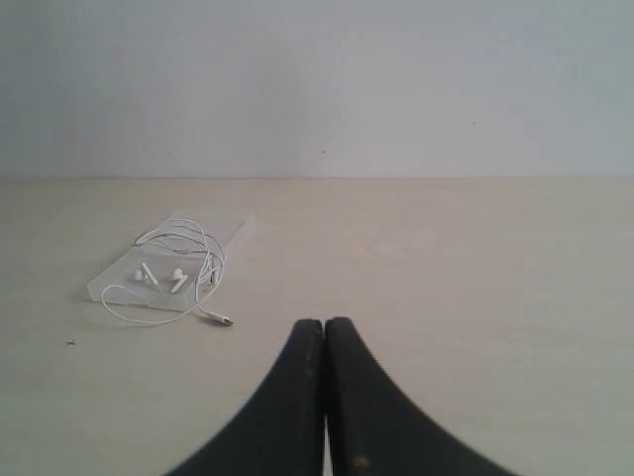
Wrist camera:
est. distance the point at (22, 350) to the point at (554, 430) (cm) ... 43.5
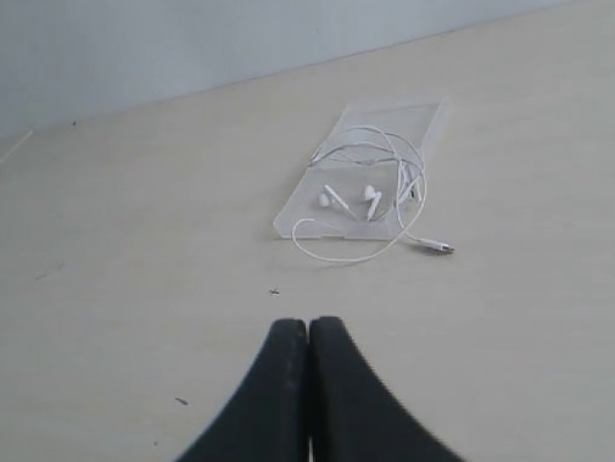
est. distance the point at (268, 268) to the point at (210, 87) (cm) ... 43.4
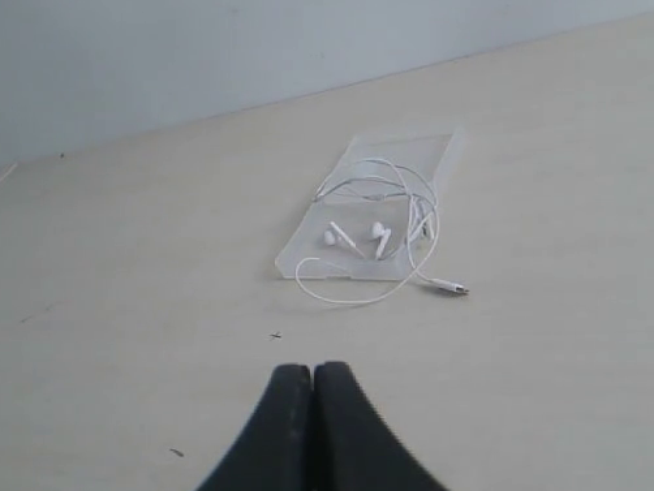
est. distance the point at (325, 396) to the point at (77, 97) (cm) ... 90.9
